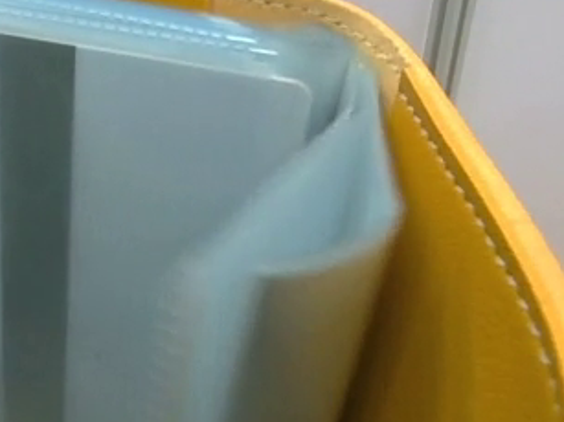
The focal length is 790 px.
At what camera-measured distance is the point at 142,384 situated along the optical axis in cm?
14.0

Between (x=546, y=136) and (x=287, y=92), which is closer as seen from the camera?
(x=287, y=92)

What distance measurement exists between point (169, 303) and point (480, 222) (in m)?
0.067

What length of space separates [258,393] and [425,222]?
0.026 meters

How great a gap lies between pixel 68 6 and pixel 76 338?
0.058 meters

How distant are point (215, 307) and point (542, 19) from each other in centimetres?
79.4

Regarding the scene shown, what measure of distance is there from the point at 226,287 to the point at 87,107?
0.187 ft

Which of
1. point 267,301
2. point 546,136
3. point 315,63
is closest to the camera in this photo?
point 267,301

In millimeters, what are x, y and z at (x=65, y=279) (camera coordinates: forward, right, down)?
(132, -37, 12)

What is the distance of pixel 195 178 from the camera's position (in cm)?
12.1

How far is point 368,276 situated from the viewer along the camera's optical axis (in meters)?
0.079

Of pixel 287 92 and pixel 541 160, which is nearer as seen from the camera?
pixel 287 92

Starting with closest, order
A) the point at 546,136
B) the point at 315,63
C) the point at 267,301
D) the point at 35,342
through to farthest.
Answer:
the point at 267,301, the point at 315,63, the point at 35,342, the point at 546,136

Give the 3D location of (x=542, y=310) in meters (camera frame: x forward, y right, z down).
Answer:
(0.067, 0.020, 0.008)

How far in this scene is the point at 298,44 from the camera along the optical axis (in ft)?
0.378

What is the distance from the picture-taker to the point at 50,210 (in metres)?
0.127

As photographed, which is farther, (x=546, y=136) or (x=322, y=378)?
(x=546, y=136)

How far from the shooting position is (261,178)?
0.119 meters

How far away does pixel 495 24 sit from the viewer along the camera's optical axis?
0.846 meters

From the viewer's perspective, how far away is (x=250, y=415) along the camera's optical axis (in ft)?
0.258

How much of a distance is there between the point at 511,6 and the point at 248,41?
0.765 m

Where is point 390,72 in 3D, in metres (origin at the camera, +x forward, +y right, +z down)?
(0.103, 0.013, -0.017)

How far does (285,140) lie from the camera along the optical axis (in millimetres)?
117
